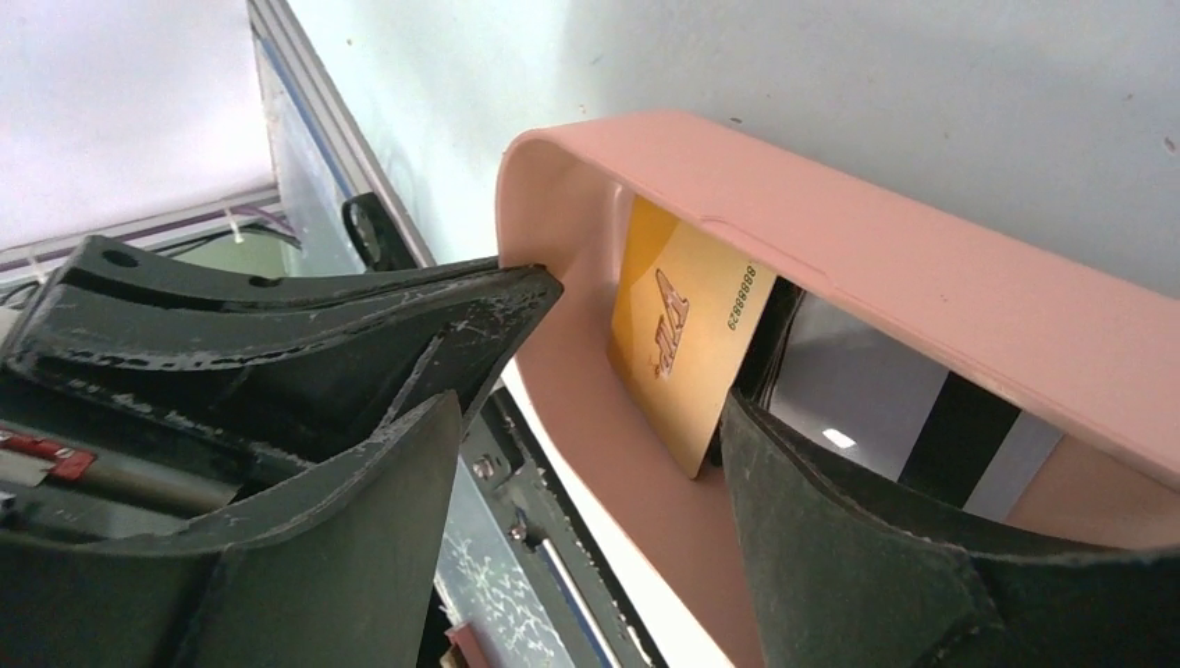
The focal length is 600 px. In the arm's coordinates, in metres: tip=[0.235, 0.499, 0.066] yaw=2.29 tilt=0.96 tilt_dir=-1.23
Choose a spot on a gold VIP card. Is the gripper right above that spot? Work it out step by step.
Gold VIP card: pixel (695, 288)
Going straight down, the gripper lands at: (671, 362)
Offset right in the image ≈ 0.005 m
Offset up in the image ≈ 0.024 m
Image right, in the arm's axes = (cos(yaw), sin(yaw)) = (cos(2.29), sin(2.29)) = (-0.659, 0.752)
Image up, in the arm's axes = (-sin(yaw), cos(yaw)) = (-0.752, -0.659)
Move = offset right × image right + offset up × image up = 0.005 × (-0.659, 0.752) + 0.024 × (-0.752, -0.659) = (-0.021, -0.012) m
Goal = tip + move = (0.235, 0.499) + (-0.021, -0.012) = (0.214, 0.487) m
Distance to move = √((-0.021)² + (-0.012)²) = 0.024 m
Lined up (within 0.02 m)? 0.024 ≥ 0.02, so no
